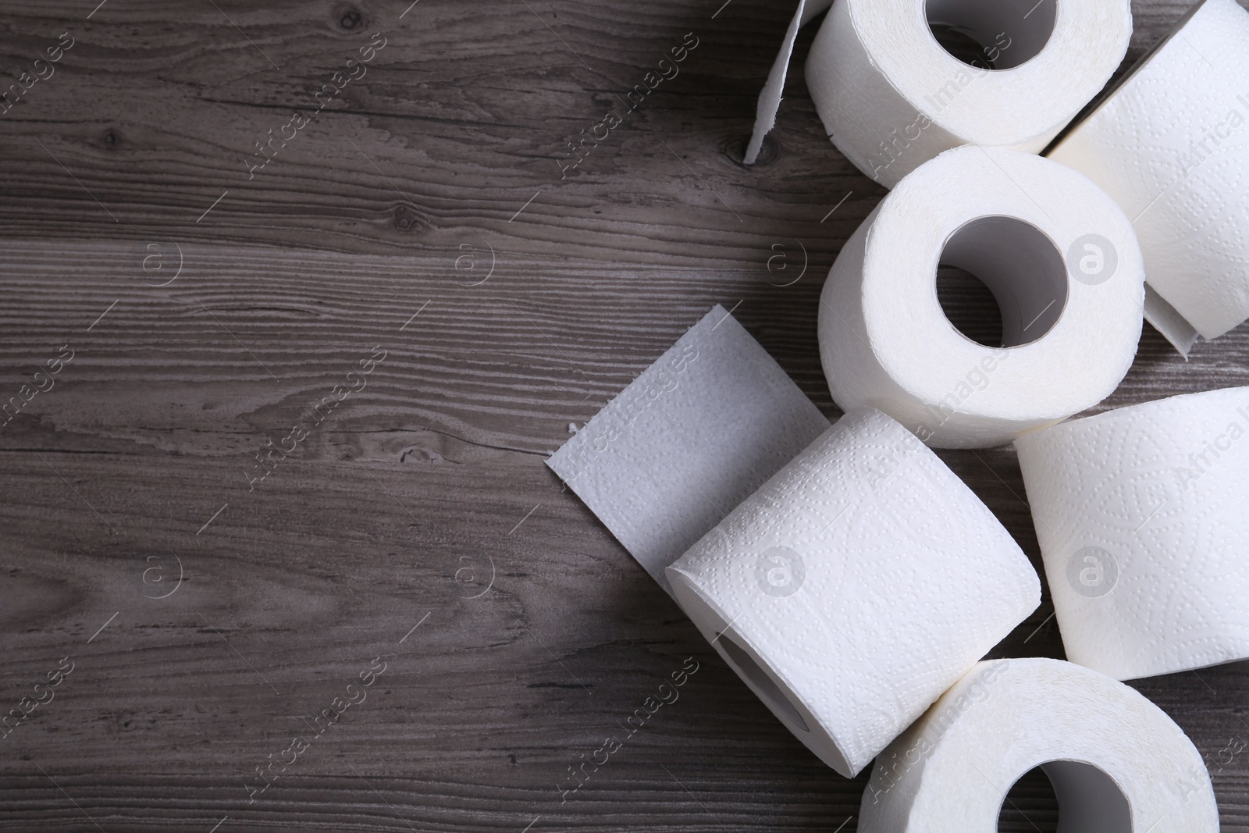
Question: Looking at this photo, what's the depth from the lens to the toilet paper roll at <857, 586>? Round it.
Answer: It's about 35 cm away.

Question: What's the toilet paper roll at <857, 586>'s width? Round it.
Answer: About 10 cm.

